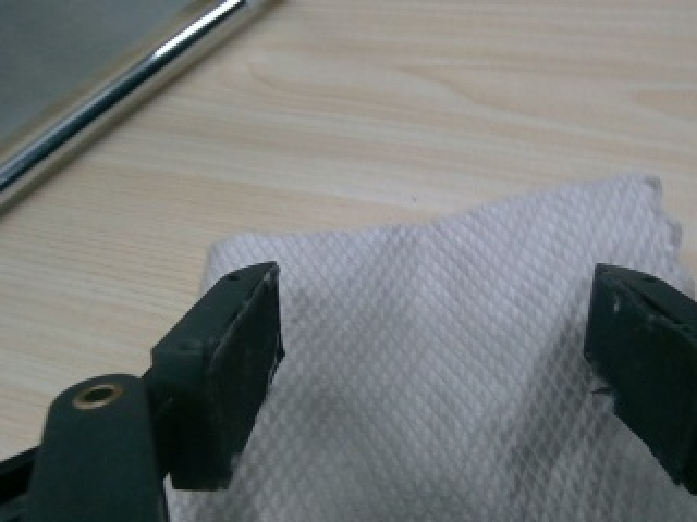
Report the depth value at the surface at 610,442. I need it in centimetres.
Close to 8.3 cm.

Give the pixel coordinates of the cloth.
443,359

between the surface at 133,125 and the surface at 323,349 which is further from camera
The surface at 133,125.

